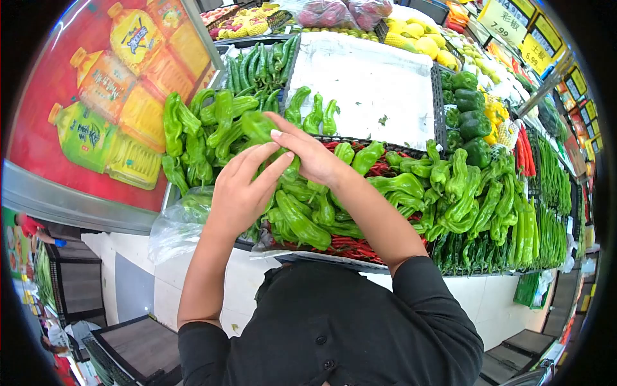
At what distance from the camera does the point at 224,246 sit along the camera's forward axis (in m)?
0.268

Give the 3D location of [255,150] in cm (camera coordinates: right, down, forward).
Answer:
(-6.3, -6.1, 24.0)

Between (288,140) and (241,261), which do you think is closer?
(288,140)

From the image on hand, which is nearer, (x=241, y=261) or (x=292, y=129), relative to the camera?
(x=292, y=129)

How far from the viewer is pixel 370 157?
453mm

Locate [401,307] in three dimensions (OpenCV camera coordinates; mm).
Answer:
(129, 146, 214)

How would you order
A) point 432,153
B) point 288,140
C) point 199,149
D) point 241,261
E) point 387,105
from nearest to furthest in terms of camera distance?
point 288,140
point 199,149
point 432,153
point 387,105
point 241,261

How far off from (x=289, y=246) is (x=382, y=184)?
32.9 centimetres

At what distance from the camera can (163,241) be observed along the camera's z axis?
336 millimetres

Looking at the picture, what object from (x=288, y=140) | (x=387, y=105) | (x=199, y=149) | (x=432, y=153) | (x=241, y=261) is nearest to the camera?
(x=288, y=140)

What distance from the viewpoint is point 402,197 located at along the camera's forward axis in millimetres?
426

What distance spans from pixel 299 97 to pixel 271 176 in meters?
0.459

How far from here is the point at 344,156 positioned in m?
0.432

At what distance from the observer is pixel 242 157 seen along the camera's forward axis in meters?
0.244

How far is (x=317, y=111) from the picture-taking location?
57.4 cm

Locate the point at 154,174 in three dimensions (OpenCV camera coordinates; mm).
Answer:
(-368, -60, 375)

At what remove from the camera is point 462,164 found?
354mm

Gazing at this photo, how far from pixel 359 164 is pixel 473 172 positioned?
311mm

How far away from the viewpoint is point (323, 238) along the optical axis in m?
0.482

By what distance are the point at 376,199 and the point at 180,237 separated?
379 millimetres

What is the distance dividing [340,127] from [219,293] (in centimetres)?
56.7

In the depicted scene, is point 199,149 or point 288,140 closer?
point 288,140

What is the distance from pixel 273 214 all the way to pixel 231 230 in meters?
0.219
